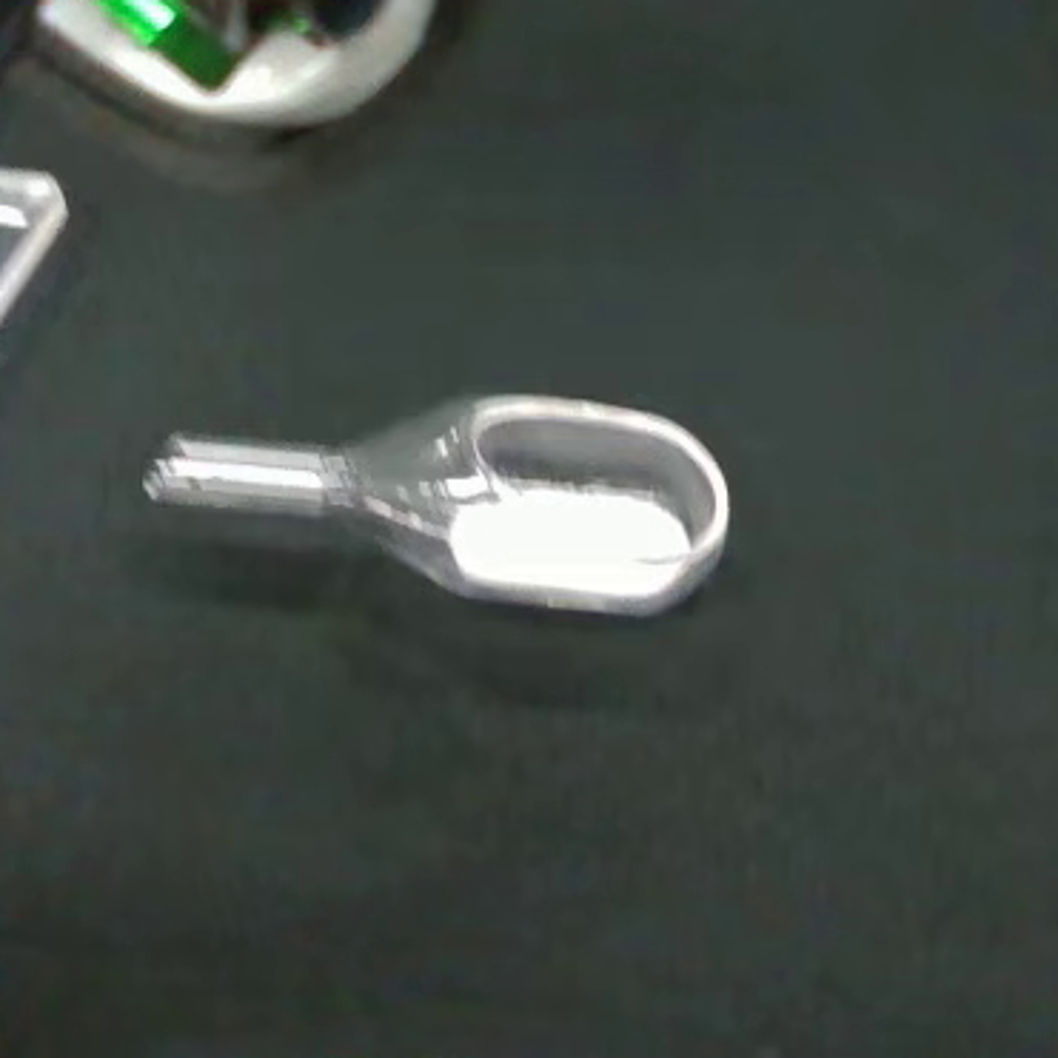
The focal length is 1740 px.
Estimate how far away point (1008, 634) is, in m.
0.303
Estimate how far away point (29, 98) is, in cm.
40.0
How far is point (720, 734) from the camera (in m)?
0.294
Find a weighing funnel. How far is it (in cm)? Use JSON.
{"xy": [506, 503], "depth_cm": 31.0}
